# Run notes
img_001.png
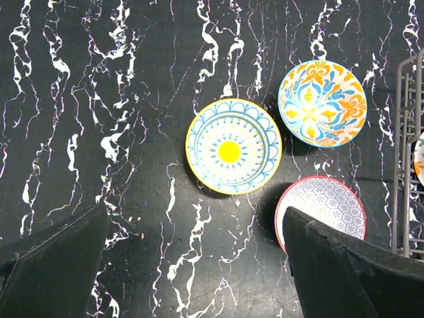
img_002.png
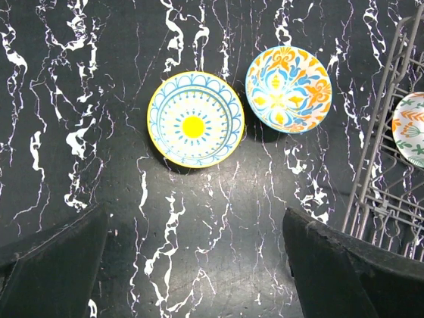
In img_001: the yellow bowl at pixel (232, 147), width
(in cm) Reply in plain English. That'd be about 12.1 cm.
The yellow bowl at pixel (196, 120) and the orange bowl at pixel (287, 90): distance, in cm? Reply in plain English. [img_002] 14.6 cm or so.
